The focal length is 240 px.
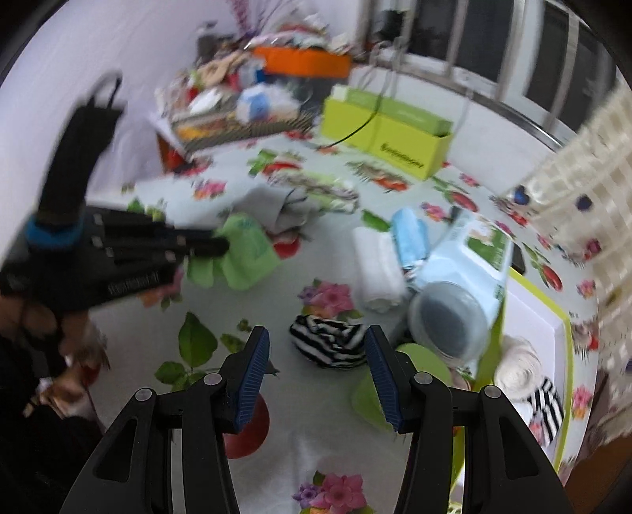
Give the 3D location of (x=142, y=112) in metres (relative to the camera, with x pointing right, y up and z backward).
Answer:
(-0.742, 0.674, -0.681)

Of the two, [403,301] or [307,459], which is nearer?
[307,459]

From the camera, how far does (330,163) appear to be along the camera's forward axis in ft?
1.343

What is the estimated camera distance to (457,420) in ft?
0.204

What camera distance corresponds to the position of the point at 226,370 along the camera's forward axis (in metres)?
0.083

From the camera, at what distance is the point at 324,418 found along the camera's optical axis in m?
0.158

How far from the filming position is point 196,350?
17.9 centimetres

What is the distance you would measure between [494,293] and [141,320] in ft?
1.093

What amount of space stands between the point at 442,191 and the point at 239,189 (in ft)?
1.218

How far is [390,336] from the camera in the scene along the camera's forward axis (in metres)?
0.209

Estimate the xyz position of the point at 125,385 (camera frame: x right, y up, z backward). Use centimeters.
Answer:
(-16.3, -10.0, -14.3)

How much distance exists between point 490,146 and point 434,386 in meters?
0.600

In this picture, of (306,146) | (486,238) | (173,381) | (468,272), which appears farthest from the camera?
(306,146)

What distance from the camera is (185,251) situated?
0.503 ft

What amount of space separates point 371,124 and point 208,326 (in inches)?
18.20

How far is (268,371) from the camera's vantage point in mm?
178

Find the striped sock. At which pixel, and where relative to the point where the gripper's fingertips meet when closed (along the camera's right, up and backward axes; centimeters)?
(328, 342), offset (0.8, -1.5, -3.7)

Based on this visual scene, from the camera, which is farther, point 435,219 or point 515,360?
point 435,219
